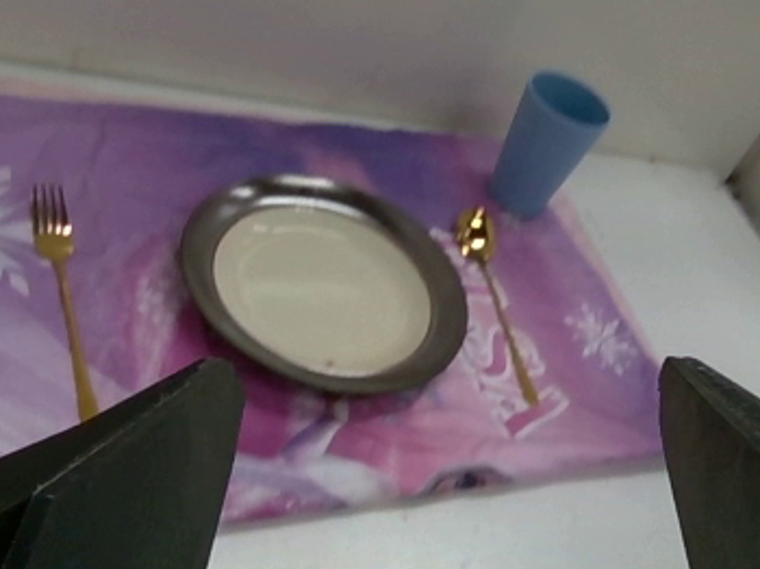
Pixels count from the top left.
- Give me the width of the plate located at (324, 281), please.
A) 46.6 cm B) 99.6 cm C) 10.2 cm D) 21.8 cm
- D
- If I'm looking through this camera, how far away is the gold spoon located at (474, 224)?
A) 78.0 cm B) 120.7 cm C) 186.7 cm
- A
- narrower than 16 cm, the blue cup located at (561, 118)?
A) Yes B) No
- A
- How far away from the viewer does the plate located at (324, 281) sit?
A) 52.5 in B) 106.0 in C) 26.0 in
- C
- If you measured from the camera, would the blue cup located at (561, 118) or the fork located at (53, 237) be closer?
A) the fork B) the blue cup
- A
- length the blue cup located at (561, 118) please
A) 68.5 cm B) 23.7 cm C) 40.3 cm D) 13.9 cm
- D
